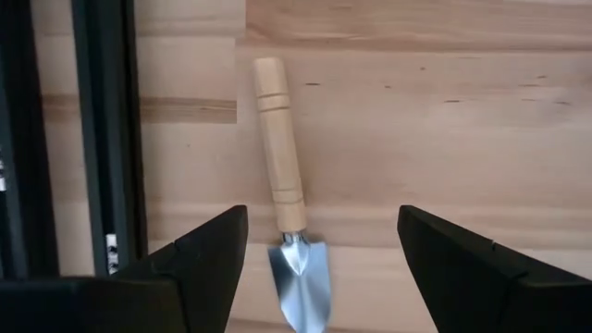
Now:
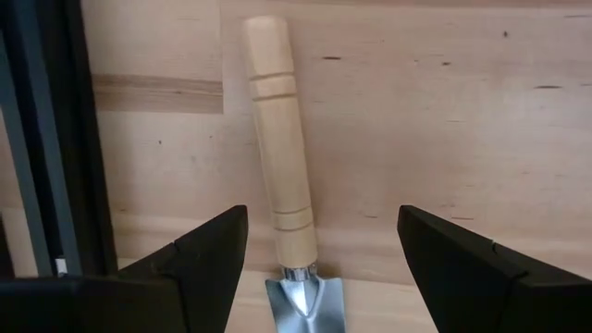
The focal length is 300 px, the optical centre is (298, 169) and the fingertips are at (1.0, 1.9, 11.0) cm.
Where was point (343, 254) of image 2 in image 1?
[327, 225]
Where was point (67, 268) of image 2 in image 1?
[116, 243]
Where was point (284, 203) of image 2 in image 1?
[282, 184]
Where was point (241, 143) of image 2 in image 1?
[249, 144]
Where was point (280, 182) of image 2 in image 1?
[279, 168]
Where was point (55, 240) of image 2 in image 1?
[109, 221]
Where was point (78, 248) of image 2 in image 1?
[126, 228]
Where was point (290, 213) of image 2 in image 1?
[286, 190]
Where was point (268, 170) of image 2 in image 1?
[270, 161]
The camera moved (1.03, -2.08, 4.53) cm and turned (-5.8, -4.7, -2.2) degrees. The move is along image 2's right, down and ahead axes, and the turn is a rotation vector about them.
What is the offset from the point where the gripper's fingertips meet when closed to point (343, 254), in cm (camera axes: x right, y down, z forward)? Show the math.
Same point in image 1: (327, 225)
Lens distortion: small
Corrected for the turn = (327, 225) rotated by (5.8, 4.7, 2.2) degrees = (350, 196)
Disparity in y = 196 - 254 = -58 px
Pixels from centre = 196 - 169 = 27 px
Depth = (focal length × move down - pixels from centre × move ahead) / disparity = (300 × (-2.08) - 27 × 4.53) / (-58) = (-624 - 122.31) / (-58) = -746.31 / (-58) = 12.9 cm
Right of the camera = (x - centre x) × depth / focal length = (343 - 298) × 12.9 / 300 = 1.9 cm
Down from the camera = (y - centre y) × depth / focal length = (254 - 169) × 12.9 / 300 = 3.7 cm
Offset = (right, down, depth) - fingertips = (1.9, 3.7, 12.9) - (1.0, 1.9, 11.0) = (0.9, 1.8, 1.9) cm
Is that point where the fingertips would close? no
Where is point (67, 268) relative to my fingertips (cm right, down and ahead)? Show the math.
Same point in image 1: (116, 243)
Lens distortion: small
Corrected for the turn = (116, 243) rotated by (5.8, 4.7, 2.2) degrees = (149, 203)
Disparity in x = 149 - 67 = 82 px
Pixels from centre = 149 - 298 = -149 px
Depth = (focal length × move right - pixels from centre × move ahead) / disparity = (300 × 1.03 - (-149) × 4.53) / 82 = (309 - (-674.97)) / 82 = 983.97 / 82 = 12.0 cm
Right of the camera ≈ -9.4 cm
Down from the camera ≈ 4.0 cm
Offset = (right, down, depth) - fingertips = (-9.4, 4.0, 12.0) - (1.0, 1.9, 11.0) = (-10.4, 2.1, 1.0) cm
Is that point where the fingertips would close? no
